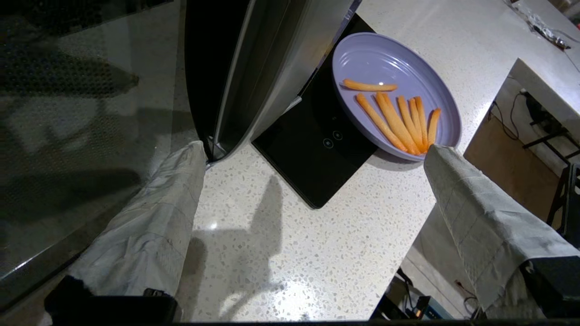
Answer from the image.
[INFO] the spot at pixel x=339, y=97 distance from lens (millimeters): 324
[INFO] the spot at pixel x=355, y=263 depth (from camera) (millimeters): 273
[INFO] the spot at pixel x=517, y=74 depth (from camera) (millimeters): 666
